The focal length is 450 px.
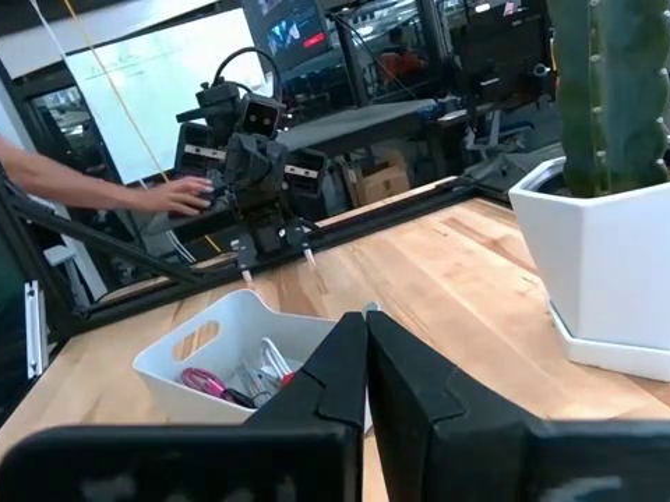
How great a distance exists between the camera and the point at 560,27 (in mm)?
303

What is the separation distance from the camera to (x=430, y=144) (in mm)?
2744

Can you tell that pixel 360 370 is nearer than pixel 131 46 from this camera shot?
Yes

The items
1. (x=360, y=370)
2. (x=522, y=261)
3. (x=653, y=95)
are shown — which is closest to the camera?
(x=360, y=370)

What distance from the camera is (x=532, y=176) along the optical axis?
36.5 centimetres

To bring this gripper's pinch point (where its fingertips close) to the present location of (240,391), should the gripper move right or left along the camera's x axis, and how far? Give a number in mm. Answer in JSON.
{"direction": "left", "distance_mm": 98}

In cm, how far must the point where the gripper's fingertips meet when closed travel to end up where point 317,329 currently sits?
31.9

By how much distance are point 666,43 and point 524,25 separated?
2519 millimetres

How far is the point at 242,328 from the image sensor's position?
47.1 cm

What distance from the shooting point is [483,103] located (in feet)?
8.105

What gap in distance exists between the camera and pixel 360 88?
5.295 feet

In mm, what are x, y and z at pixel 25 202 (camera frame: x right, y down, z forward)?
(-471, -73, 669)

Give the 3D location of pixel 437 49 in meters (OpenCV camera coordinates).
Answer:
(0.794, -1.565, 3.506)

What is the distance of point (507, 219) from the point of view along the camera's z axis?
26.08 inches

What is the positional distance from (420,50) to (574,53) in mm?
3628

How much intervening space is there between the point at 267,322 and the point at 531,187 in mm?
277

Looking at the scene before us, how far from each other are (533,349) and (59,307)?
2.279 feet

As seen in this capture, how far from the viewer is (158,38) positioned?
3.151 meters

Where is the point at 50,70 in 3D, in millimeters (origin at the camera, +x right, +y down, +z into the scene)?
(-2174, -1383, 3365)

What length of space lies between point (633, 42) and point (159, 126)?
11.193 ft

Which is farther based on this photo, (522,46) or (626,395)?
(522,46)

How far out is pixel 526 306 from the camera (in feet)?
1.461

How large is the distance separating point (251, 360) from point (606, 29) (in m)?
0.395

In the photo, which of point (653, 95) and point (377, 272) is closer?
point (653, 95)

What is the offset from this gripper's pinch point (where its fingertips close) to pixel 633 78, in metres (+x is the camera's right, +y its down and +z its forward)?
(0.174, -0.124, 0.168)

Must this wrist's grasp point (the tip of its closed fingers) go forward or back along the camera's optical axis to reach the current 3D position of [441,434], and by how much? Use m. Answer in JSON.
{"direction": "back", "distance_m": 0.054}

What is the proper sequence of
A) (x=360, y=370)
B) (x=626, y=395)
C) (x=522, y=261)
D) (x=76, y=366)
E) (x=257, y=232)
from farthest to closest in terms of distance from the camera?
(x=257, y=232), (x=76, y=366), (x=522, y=261), (x=626, y=395), (x=360, y=370)
